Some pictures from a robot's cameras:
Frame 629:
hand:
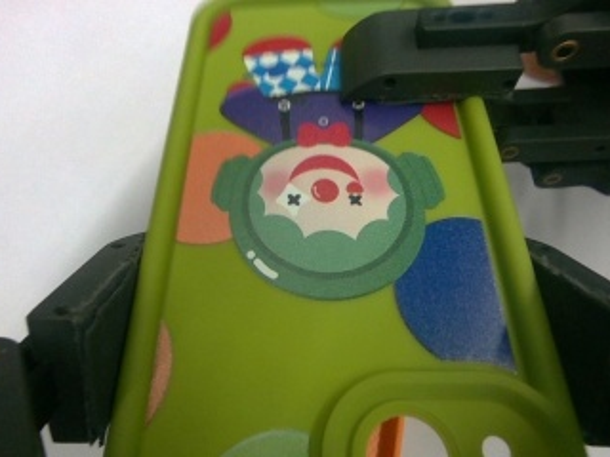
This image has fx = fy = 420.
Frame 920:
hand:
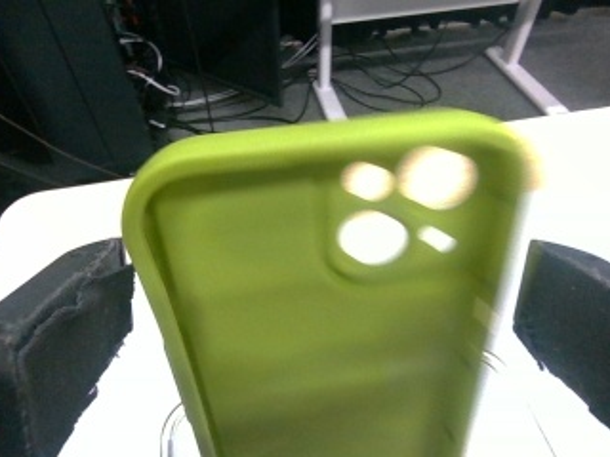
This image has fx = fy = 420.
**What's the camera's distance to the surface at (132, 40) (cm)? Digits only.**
126.9

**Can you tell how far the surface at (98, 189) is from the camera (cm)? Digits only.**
31.9

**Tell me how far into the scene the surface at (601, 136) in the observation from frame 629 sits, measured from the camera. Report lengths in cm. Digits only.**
11.7

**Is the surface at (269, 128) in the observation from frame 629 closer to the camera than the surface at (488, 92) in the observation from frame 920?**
yes

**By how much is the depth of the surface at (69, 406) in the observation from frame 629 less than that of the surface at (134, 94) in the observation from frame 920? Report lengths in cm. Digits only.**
104.8

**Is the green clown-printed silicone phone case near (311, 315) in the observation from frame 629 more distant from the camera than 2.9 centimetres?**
yes

